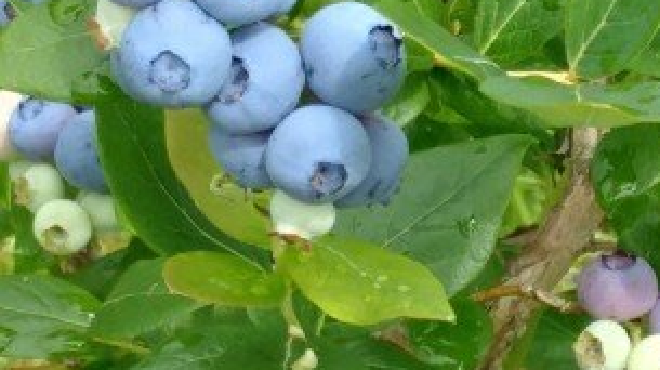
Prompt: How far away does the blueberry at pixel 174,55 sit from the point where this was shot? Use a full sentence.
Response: Seen from the camera, the blueberry at pixel 174,55 lies at a depth of 33.1 centimeters.

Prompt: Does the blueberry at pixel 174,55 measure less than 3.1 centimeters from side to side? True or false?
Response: True

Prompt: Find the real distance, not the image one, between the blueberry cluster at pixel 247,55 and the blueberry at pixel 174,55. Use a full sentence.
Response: distance from the blueberry cluster at pixel 247,55 to the blueberry at pixel 174,55 is roughly 1.1 centimeters

